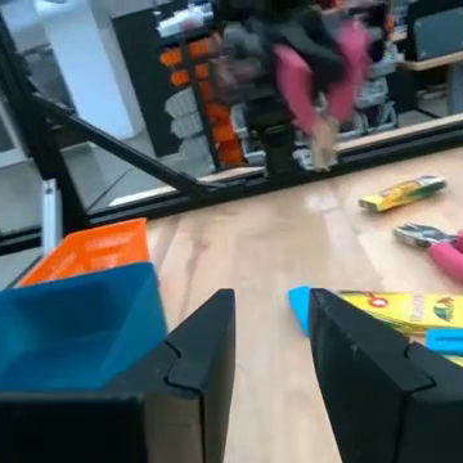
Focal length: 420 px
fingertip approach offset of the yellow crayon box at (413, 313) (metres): 0.17
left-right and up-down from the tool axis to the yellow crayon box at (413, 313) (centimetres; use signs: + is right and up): (12, -11)
